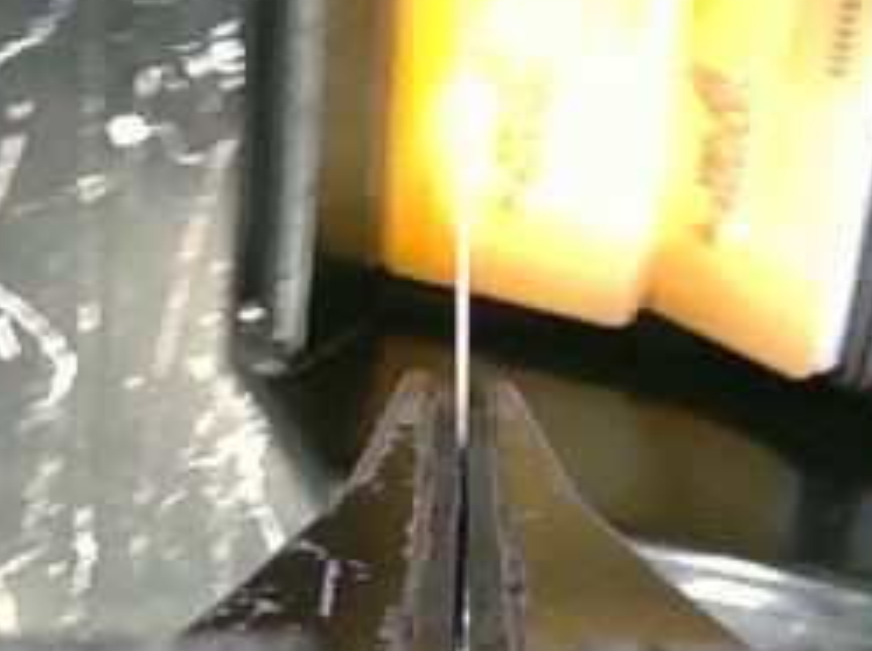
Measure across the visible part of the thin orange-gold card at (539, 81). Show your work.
Real size ≈ 5.5 cm
Edges: (393, 59), (670, 101)
Size in pixels = √((670 − 393)² + (101 − 59)²) = 280 px
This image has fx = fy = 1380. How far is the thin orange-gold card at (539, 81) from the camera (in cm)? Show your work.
Distance = focal length × real size ÷ size in pixels = 1380 × 5.5 ÷ 280 = 27.1 cm
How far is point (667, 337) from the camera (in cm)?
27.8
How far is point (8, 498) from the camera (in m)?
0.342
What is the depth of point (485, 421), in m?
0.128
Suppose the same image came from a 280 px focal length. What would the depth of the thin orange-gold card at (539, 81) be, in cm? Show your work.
Distance = focal length × real size ÷ size in pixels = 280 × 5.5 ÷ 280 = 5.5 cm
